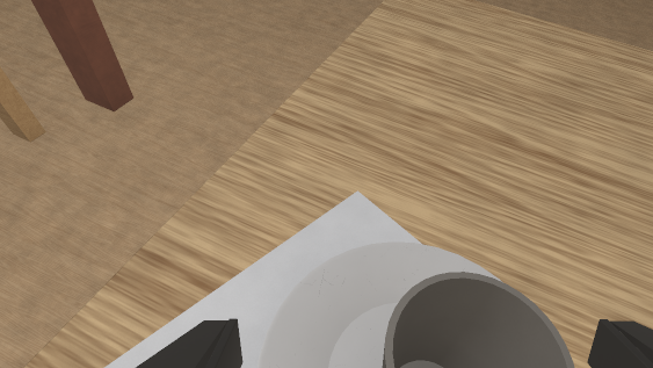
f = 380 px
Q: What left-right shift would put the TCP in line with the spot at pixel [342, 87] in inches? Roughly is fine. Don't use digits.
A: One inch left
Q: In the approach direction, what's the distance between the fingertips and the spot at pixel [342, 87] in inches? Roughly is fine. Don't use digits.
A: Twelve inches
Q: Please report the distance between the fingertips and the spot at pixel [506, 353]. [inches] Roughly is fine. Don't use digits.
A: Three inches
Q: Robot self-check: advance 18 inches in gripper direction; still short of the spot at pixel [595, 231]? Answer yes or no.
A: No
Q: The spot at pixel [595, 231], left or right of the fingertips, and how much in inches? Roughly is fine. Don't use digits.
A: Seven inches right
